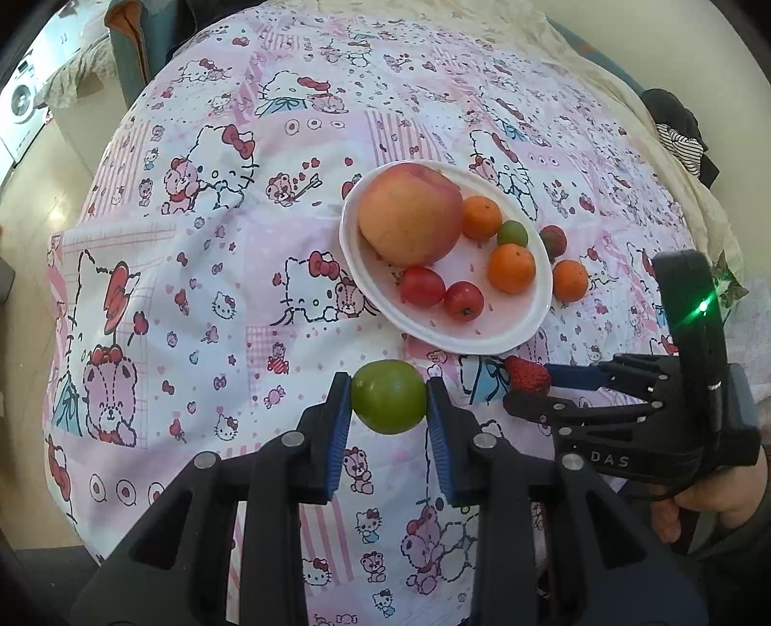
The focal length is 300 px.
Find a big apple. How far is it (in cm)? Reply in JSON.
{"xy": [410, 221], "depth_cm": 18.9}
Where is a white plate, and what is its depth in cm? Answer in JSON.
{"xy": [482, 337], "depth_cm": 22.0}
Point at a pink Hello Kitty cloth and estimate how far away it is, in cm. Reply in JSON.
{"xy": [217, 269], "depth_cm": 18.3}
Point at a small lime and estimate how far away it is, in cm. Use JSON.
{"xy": [511, 232], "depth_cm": 25.3}
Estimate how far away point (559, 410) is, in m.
0.14
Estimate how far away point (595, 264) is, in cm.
29.7
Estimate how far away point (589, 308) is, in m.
0.27
